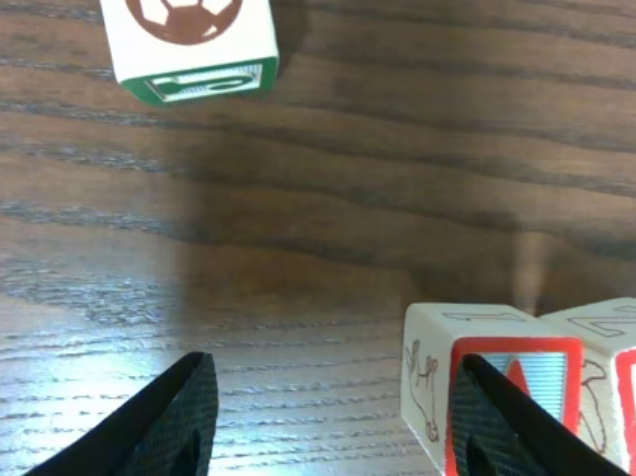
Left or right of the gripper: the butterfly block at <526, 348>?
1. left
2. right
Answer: 2
